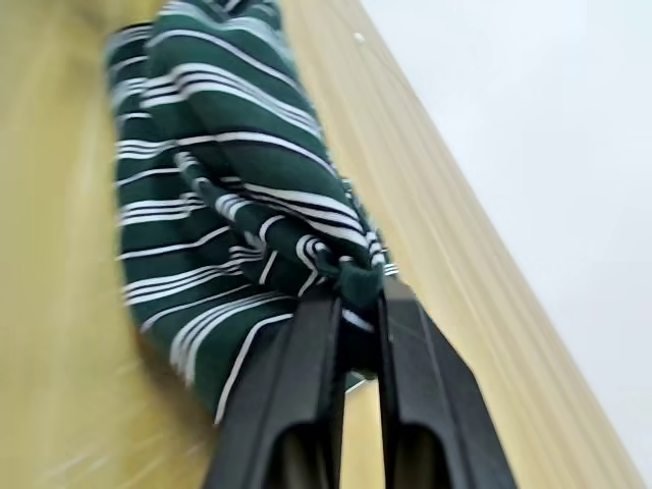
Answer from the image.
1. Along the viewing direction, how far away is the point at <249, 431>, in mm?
54 millimetres
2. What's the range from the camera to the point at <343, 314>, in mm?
77 millimetres
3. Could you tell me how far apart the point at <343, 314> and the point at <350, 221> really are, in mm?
26 millimetres
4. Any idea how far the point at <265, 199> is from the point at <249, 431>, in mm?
68 millimetres
